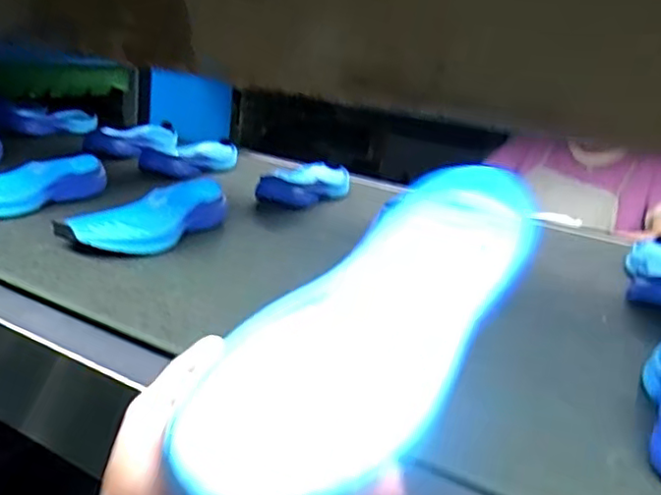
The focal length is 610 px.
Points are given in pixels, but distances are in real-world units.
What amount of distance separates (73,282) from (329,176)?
1.786 feet

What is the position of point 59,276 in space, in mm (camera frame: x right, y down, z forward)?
(-255, 27, 565)

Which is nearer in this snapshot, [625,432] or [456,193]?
[456,193]

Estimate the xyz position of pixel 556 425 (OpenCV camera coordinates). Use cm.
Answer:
(15.6, 12.4, 43.3)

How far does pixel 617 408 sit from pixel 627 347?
0.13 metres

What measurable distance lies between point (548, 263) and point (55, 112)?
1.00m

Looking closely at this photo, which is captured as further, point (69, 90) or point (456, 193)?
point (69, 90)

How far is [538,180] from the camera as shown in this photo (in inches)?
52.92

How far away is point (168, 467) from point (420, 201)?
20.6cm

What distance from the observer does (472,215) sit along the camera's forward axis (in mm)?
365

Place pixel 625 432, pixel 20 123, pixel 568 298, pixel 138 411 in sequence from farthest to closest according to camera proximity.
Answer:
pixel 20 123 > pixel 568 298 > pixel 625 432 > pixel 138 411

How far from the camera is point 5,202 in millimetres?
703

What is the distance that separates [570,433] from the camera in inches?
16.89

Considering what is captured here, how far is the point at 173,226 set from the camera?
68.0cm

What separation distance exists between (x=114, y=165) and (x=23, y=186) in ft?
0.73

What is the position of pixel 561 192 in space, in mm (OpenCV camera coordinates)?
(485, -115, 1320)

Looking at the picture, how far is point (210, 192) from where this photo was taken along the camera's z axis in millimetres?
772

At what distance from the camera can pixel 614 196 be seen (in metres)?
1.31

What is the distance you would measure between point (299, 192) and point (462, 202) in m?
0.53

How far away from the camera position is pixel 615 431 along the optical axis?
44.7 cm

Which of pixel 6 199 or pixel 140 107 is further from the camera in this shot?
pixel 140 107

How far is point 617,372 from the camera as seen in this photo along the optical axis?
0.53 meters

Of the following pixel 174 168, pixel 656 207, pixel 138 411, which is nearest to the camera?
pixel 138 411
